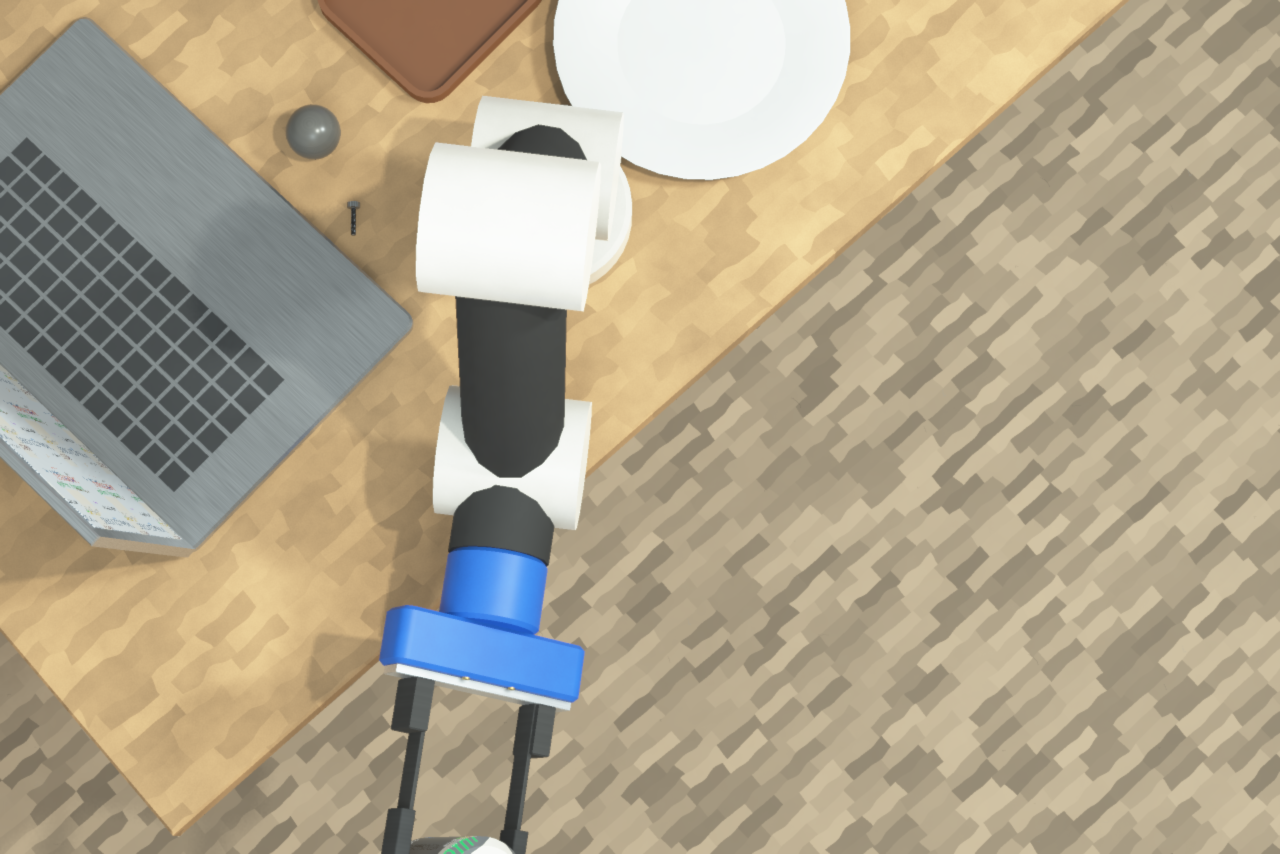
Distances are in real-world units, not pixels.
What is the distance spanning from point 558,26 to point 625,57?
0.178 feet

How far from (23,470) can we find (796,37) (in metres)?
0.646

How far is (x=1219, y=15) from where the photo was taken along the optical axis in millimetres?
2593

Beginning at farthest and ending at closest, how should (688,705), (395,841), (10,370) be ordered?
(688,705)
(10,370)
(395,841)

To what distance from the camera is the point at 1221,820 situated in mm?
2430

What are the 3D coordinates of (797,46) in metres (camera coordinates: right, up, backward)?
(0.116, 0.279, -1.672)

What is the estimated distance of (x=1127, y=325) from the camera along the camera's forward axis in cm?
252.8

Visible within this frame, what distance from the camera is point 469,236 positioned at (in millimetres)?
1276

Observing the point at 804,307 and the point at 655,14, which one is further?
the point at 804,307

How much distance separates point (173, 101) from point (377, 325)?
0.226 meters

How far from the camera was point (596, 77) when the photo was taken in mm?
1663

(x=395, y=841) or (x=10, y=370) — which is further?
(x=10, y=370)

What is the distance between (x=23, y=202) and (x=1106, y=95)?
1363mm

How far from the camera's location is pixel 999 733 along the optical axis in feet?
8.026

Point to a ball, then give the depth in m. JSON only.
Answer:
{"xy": [313, 131], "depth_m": 1.627}

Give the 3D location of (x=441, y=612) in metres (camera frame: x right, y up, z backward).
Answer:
(-0.128, -0.119, -1.466)

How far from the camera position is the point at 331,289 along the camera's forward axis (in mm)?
1634

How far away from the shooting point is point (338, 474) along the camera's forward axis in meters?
1.622
